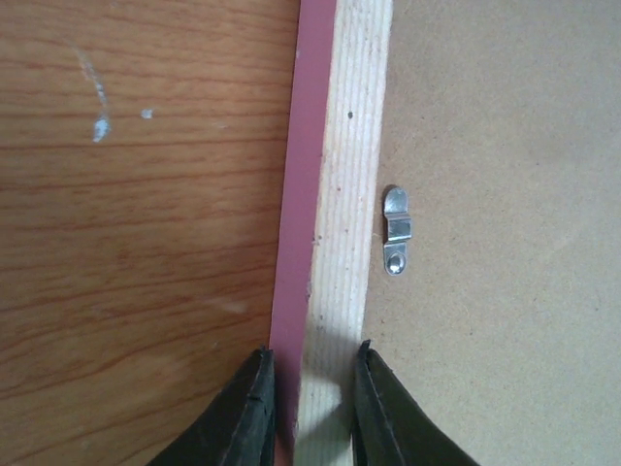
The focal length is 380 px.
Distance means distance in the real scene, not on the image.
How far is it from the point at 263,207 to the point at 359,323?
1.46 inches

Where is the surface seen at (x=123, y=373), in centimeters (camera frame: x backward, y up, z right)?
(-8.4, -3.1, -4.1)

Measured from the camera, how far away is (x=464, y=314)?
0.126 metres

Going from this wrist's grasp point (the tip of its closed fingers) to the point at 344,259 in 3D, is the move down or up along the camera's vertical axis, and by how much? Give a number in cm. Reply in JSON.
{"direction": "up", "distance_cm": 2.9}

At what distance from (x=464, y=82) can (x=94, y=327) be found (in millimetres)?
125

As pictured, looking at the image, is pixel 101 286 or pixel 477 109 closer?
pixel 101 286

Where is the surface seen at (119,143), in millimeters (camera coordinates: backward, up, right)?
(-81, 20, -40)

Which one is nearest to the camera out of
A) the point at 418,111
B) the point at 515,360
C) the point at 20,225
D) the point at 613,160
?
the point at 20,225

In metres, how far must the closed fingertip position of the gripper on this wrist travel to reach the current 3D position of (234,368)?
0.020

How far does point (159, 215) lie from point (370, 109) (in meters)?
0.053

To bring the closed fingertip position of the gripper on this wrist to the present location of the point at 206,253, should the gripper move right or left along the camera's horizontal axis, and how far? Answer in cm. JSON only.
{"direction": "left", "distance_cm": 2.6}

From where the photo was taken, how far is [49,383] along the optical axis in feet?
0.256

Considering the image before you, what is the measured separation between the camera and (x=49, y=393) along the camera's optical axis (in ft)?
0.256

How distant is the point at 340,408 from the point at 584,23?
0.171m

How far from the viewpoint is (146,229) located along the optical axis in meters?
0.085

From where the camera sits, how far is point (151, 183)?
85 millimetres

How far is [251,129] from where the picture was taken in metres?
0.094

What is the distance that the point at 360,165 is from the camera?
0.085 meters

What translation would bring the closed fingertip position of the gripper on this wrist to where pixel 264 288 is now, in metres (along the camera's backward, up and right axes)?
(-0.004, 0.021, -0.012)

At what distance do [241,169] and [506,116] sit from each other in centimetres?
9.6

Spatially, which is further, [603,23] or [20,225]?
[603,23]

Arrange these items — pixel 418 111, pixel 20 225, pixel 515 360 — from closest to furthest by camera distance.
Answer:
pixel 20 225 < pixel 418 111 < pixel 515 360

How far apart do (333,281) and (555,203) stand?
0.369ft

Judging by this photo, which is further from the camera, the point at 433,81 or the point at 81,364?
the point at 433,81

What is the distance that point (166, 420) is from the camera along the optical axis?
8.9cm

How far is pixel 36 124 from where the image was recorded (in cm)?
7.4

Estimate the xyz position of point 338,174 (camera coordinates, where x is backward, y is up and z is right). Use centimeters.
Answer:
(-8.4, 1.3, 0.7)
